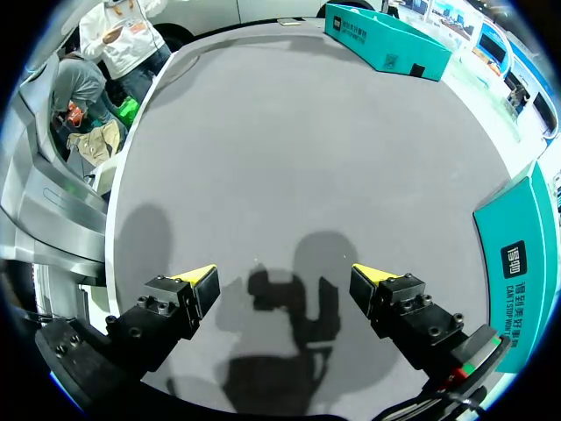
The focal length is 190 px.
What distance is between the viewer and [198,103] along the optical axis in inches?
12.56

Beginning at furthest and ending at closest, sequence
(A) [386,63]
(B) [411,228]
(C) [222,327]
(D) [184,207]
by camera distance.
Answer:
(A) [386,63] > (D) [184,207] > (B) [411,228] > (C) [222,327]

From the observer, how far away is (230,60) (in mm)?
396

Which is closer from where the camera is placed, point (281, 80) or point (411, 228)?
point (411, 228)

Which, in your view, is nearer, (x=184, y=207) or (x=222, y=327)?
(x=222, y=327)

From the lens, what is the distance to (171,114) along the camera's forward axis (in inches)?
12.55

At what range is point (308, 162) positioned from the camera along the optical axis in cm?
24.3

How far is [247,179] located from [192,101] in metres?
0.260

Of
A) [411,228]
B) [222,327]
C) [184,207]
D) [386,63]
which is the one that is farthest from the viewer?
[386,63]

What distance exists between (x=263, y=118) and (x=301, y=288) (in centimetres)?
25.4

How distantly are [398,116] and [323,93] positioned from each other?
0.499 feet

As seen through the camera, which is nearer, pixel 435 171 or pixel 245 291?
pixel 245 291

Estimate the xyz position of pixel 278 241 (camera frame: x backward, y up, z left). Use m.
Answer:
(-0.205, -0.045, 0.007)

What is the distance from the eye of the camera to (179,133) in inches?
11.35

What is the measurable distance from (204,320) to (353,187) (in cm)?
24.8

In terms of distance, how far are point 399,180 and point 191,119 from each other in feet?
1.219

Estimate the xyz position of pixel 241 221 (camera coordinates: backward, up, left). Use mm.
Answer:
(-217, -24, 51)

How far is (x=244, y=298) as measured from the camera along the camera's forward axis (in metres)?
0.182

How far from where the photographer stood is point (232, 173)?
244mm

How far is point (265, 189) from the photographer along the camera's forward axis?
0.232 metres

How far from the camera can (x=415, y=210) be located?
8.17 inches

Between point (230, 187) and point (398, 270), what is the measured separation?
236 mm

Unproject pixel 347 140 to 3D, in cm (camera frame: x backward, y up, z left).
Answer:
(-25.6, 9.1, -9.4)
